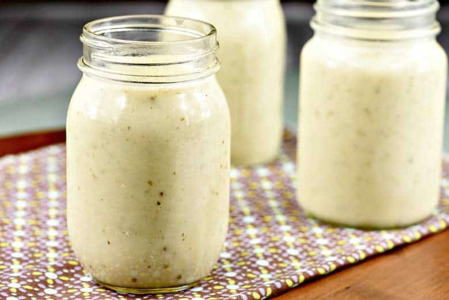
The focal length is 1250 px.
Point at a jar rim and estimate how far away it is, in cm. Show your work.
Pixel: (149, 49)
Edge pixels: (83, 48), (216, 50)
Apparent size = √((216 - 83)² + (50 - 48)²) = 133 px
Physical size ≈ 6.5 cm
Depth = focal length × physical size / apparent size = 1250 × 6.5 / 133 = 61.1 cm
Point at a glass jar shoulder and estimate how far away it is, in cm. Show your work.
Pixel: (147, 102)
Edge pixels: (71, 102), (226, 103)
Apparent size = √((226 - 71)² + (103 - 102)²) = 155 px
Physical size ≈ 7.5 cm
Depth = focal length × physical size / apparent size = 1250 × 7.5 / 155 = 60.5 cm
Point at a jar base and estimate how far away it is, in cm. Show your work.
Pixel: (365, 225)
Edge pixels: (305, 215), (427, 218)
Apparent size = √((427 - 305)² + (218 - 215)²) = 122 px
Physical size ≈ 7.2 cm
Depth = focal length × physical size / apparent size = 1250 × 7.2 / 122 = 73.8 cm
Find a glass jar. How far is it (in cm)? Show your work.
Pixel: (147, 153)
Edge pixels: (147, 291), (149, 17)
Apparent size = √((149 - 147)² + (291 - 17)²) = 274 px
Physical size ≈ 13.5 cm
Depth = focal length × physical size / apparent size = 1250 × 13.5 / 274 = 61.6 cm
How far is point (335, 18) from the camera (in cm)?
71.8
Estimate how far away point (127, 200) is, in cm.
61.6
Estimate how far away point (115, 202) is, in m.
0.62
